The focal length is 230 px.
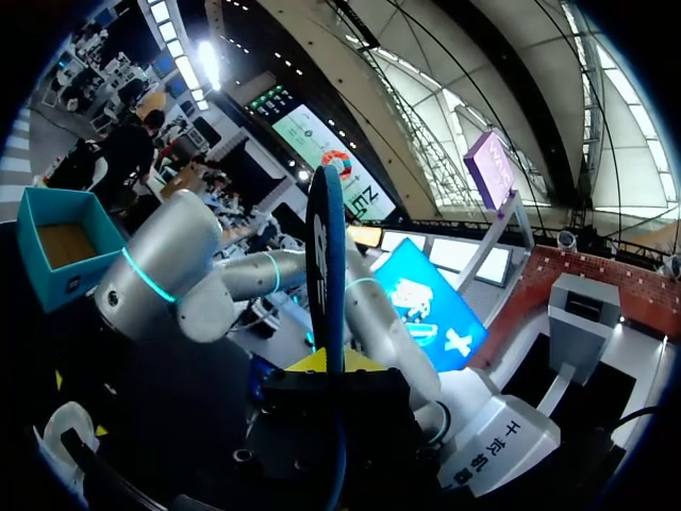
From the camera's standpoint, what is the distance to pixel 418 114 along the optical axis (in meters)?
5.177

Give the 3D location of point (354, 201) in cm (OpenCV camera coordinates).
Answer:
(51.3, -185.4, 686.9)

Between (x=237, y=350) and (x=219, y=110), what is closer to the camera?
(x=237, y=350)

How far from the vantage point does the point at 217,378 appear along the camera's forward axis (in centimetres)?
63.2

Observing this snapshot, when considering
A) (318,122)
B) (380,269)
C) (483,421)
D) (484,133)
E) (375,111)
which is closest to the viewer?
(483,421)

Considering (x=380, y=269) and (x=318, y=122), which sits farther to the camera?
(x=318, y=122)

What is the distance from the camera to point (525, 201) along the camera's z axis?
3.682m

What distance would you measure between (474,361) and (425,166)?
19.088ft

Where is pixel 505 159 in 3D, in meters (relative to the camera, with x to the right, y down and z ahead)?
(1.722, -1.048, 1.662)

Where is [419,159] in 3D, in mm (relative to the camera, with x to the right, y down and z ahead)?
(2465, -3090, 6023)

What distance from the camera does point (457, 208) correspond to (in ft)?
17.746

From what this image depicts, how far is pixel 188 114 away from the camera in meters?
4.810

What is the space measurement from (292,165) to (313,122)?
5.198 ft

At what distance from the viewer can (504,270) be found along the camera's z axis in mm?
2284

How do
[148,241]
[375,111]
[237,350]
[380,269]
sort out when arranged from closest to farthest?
[148,241]
[237,350]
[380,269]
[375,111]

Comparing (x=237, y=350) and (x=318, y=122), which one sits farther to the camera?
(x=318, y=122)

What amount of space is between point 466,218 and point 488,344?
3951 millimetres

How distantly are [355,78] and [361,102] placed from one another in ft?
2.874

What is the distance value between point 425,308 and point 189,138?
5.428 meters

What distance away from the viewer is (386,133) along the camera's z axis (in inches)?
230.51

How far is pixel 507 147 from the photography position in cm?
363.1

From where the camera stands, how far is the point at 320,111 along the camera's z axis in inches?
231.42

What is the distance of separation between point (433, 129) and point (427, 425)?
22.647 ft
